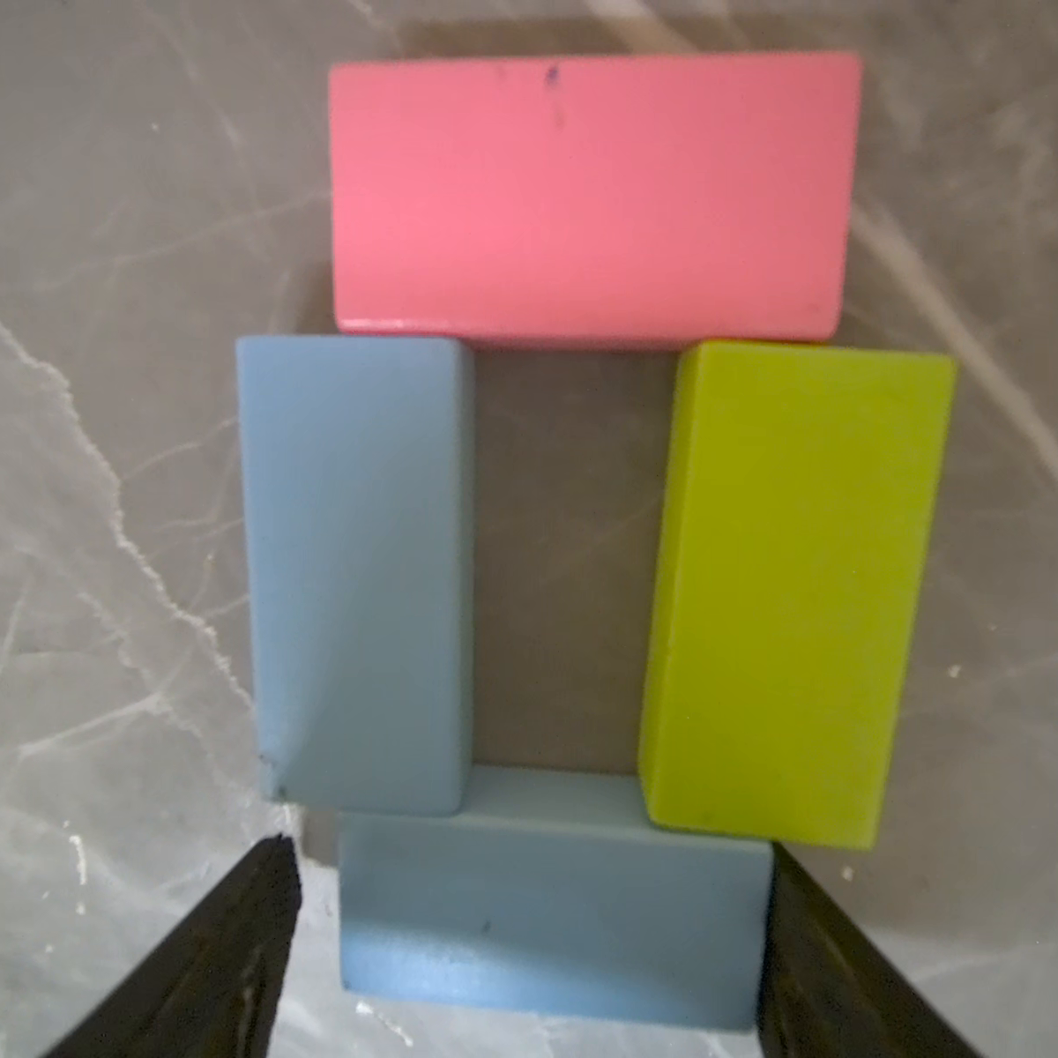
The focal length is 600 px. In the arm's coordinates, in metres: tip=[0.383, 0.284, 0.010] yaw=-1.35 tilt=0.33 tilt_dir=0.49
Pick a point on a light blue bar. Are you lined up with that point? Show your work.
Light blue bar: pixel (554, 915)
Spot straight below the gripper: (506, 872)
Offset right in the picture ~ 0.007 m
Offset up in the picture ~ 0.001 m
Picture right, in the arm's axes = (cos(yaw), sin(yaw)) = (cos(-1.35), sin(-1.35)) = (0.219, -0.976)
Picture up, in the arm's axes = (-sin(yaw), cos(yaw)) = (0.976, 0.219)
Move = offset right * picture right + offset up * picture up = 0.007 * (0.219, -0.976) + 0.001 * (0.976, 0.219) = (0.003, -0.007) m
New position = tip + move = (0.383, 0.284) + (0.003, -0.007) = (0.386, 0.277) m
Distance to move = sqrt(0.003**2 + (-0.007)**2) = 0.008 m
Lined up (within 0.02 m)? 0.008 < 0.02, so yes
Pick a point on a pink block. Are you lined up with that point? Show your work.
Pink block: pixel (591, 196)
Spot straight below the gripper: (506, 872)
Offset right in the picture ~ 0.010 m
Offset up in the picture ~ 0.090 m
Picture right, in the arm's axes = (cos(yaw), sin(yaw)) = (cos(-1.35), sin(-1.35)) = (0.219, -0.976)
Picture up, in the arm's axes = (-sin(yaw), cos(yaw)) = (0.976, 0.219)
Move = offset right * picture right + offset up * picture up = 0.010 * (0.219, -0.976) + 0.090 * (0.976, 0.219) = (0.090, 0.010) m
New position = tip + move = (0.383, 0.284) + (0.090, 0.010) = (0.473, 0.294) m
Distance to move = sqrt(0.090**2 + 0.010**2) = 0.091 m
Lined up (within 0.02 m)? 0.091 >= 0.02, so no
